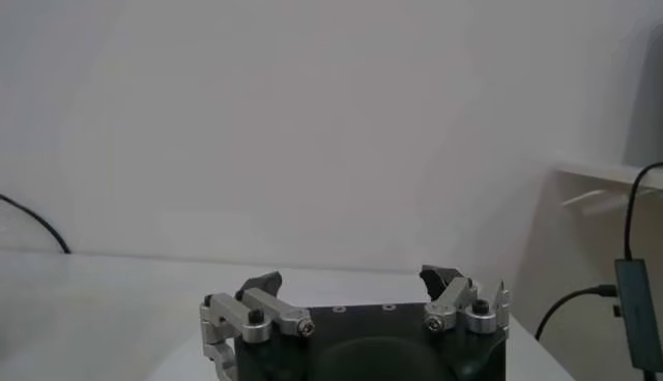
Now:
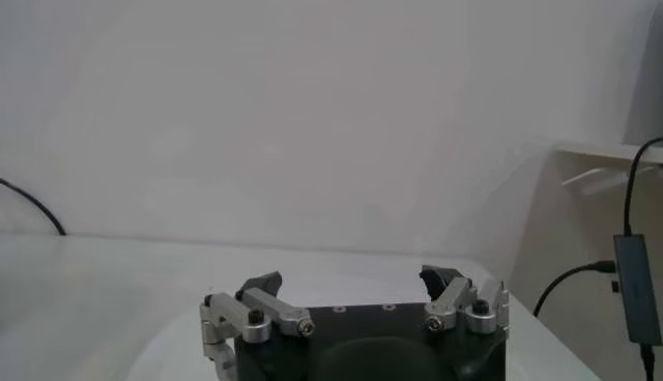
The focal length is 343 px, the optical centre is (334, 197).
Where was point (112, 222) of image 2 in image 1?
[115, 239]
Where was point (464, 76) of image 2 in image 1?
[464, 98]
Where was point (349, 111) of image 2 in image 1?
[351, 132]
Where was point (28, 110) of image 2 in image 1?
[36, 129]
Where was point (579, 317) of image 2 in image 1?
[582, 338]
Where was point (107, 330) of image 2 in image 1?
[108, 354]
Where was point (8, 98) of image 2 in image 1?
[17, 118]
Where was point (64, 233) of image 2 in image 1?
[68, 251]
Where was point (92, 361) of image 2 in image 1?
out of view
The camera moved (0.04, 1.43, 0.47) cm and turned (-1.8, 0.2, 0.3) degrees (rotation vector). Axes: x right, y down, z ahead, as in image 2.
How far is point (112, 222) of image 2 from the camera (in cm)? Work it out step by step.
Match in image 1: (115, 239)
Lens distortion: small
With the camera's turn undone = (115, 239) rotated by (1.8, -0.2, -0.3) degrees = (114, 229)
Disparity in y = 229 - 222 = 7 px, too small to triangulate
Depth: about 59.7 cm
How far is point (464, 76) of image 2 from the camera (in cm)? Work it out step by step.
Match in image 1: (464, 98)
Lens distortion: small
With the camera's turn undone = (464, 98) rotated by (1.8, -0.2, -0.3) degrees = (463, 86)
Disparity in y = 86 - 76 = 10 px
Pixels from centre = 86 - 197 = -111 px
Depth = (focal length * move down - pixels from centre * move ahead) / disparity = (343 * 1.43 - (-111) * 0.47) / 10 = (490.49 - (-52.17)) / 10 = 542.66 / 10 = 54.3 cm
